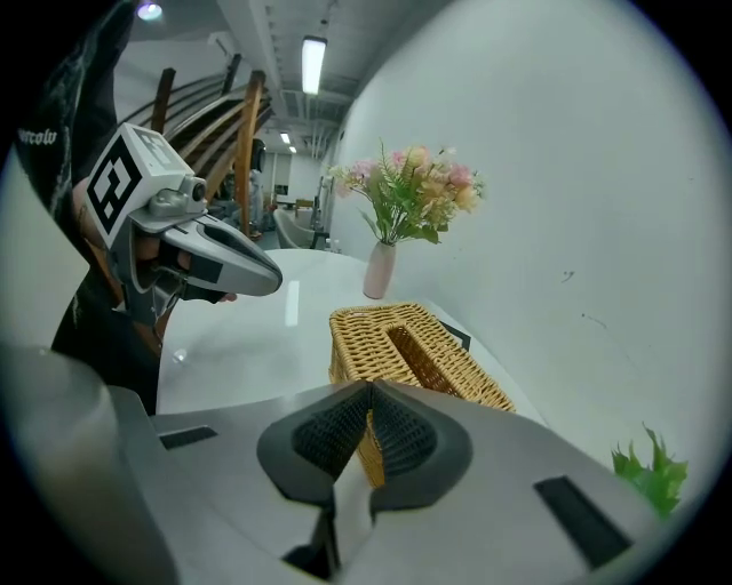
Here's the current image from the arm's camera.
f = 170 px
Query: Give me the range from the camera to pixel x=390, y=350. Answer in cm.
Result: Estimated at 16.3 cm.
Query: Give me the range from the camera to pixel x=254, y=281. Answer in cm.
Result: Estimated at 13.4 cm.
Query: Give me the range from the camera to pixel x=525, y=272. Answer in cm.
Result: Estimated at 26.2 cm.
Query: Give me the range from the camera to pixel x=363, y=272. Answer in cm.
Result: Estimated at 52.3 cm.
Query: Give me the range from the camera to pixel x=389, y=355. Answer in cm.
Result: Estimated at 15.6 cm.
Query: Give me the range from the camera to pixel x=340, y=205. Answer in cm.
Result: Estimated at 204.4 cm.
